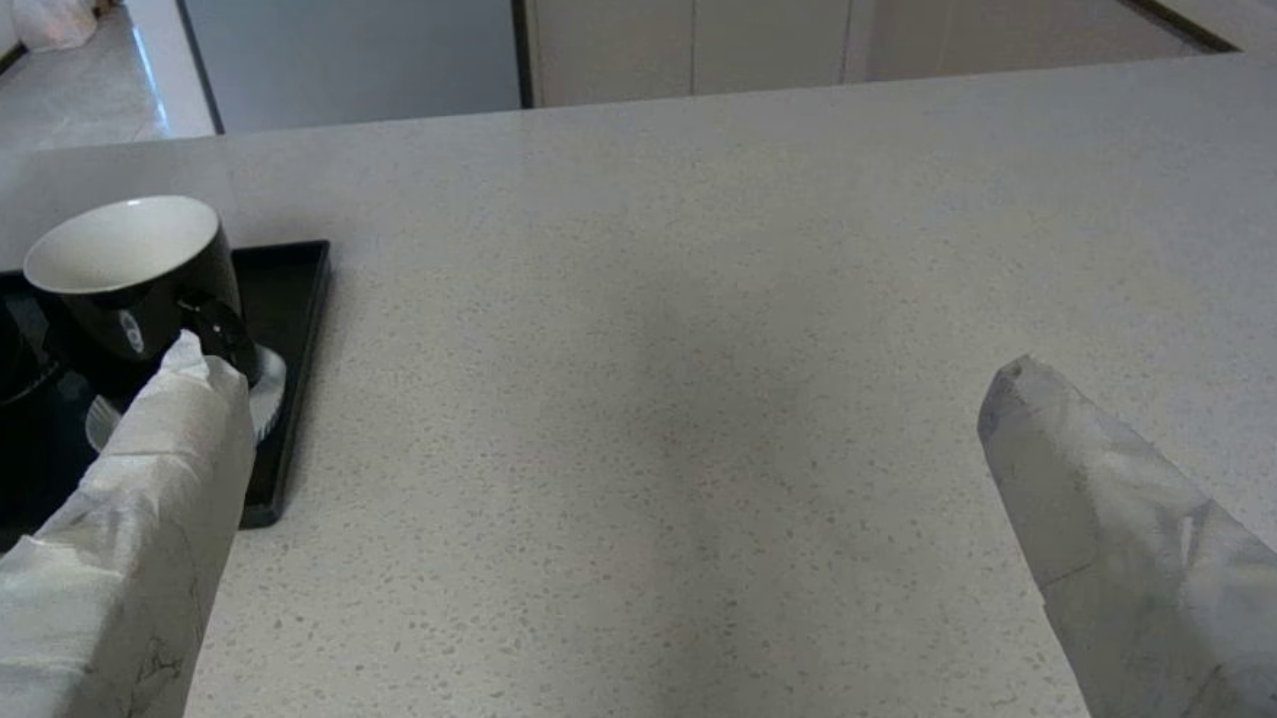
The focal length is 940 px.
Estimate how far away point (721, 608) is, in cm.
37.1
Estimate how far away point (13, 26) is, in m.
3.661
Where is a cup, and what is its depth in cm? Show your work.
Pixel: (155, 298)
Edges: (50, 329), (234, 280)
Span in pixels = √((234 − 50)² + (329 − 280)²) = 190 px
Physical span ≈ 8.1 cm
Depth = focal length × physical span / span in pixels = 940 × 8.1 / 190 = 40.1 cm
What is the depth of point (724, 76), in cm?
198.2
